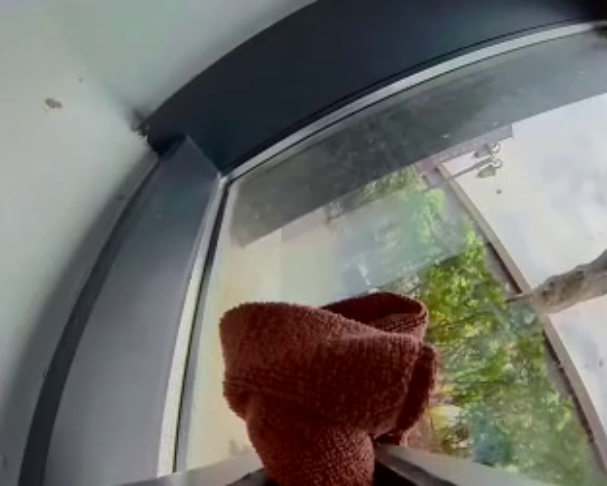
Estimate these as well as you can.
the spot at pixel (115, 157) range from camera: 32 cm.
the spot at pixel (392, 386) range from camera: 7 cm.
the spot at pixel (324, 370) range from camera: 8 cm.
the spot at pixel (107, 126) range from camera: 32 cm.
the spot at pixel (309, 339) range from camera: 8 cm.
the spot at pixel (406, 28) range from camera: 30 cm.
